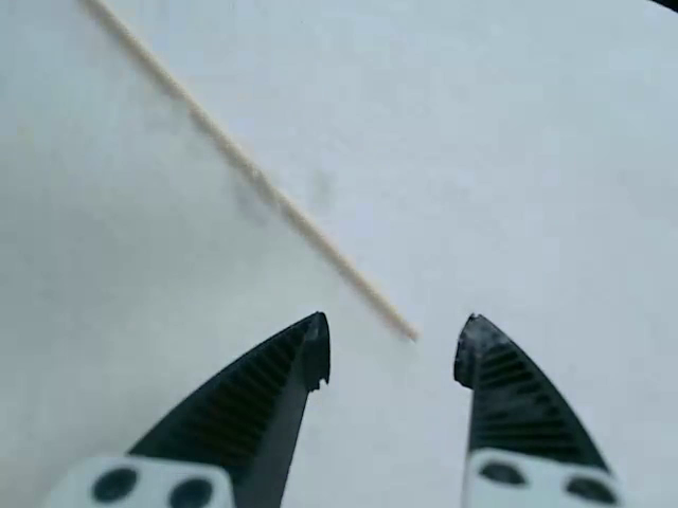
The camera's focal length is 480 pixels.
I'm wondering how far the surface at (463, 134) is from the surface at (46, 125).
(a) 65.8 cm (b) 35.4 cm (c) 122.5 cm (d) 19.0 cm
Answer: (d)
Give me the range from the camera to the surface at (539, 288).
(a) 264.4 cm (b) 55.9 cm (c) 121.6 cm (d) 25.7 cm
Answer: (d)
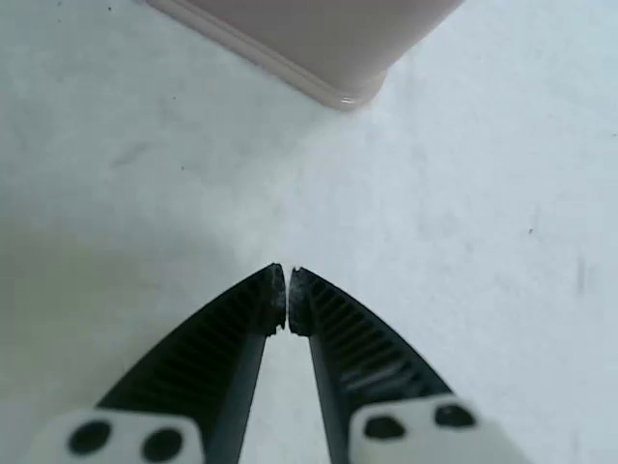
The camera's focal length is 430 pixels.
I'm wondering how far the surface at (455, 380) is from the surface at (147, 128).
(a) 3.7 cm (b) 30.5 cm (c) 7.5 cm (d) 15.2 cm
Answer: (d)
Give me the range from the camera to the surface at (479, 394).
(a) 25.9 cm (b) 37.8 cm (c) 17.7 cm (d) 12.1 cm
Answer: (c)
